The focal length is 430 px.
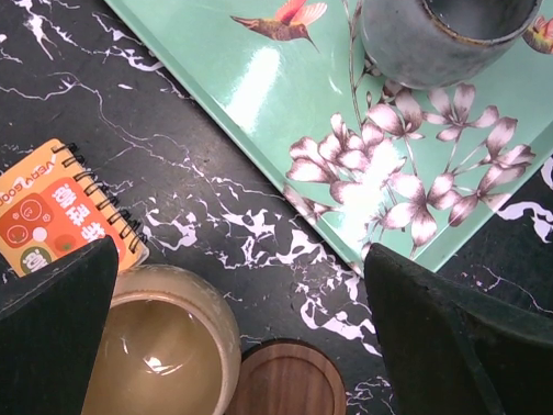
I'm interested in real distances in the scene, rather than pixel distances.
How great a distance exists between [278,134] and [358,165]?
2.54 inches

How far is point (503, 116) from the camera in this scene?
34.9 cm

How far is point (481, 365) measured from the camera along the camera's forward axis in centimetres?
7.8

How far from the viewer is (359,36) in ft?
1.08

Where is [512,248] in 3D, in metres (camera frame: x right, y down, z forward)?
(0.185, 0.032, 0.351)

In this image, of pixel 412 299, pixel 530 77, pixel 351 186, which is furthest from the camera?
pixel 530 77

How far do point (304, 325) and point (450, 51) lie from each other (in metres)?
0.21

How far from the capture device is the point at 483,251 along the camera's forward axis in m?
0.35

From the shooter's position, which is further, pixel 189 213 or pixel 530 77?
pixel 530 77

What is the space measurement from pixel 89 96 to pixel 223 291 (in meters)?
0.17

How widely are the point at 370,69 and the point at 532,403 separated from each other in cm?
30.0

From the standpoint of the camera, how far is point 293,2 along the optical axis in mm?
323

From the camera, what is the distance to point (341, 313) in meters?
0.33

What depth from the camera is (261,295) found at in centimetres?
31.8

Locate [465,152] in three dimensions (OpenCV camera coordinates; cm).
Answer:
(14.6, -4.3, 34.2)

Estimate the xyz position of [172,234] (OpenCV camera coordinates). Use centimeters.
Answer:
(-7.5, 1.9, 30.9)

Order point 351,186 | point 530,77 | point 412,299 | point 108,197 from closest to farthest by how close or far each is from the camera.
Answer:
point 412,299, point 108,197, point 351,186, point 530,77

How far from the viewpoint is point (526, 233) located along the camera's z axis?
35.3cm

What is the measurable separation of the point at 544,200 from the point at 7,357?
38.5 cm

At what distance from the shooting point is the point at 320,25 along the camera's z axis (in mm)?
326

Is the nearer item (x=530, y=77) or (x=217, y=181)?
(x=217, y=181)

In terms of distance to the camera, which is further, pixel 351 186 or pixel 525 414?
pixel 351 186

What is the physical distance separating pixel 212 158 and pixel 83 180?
92 millimetres
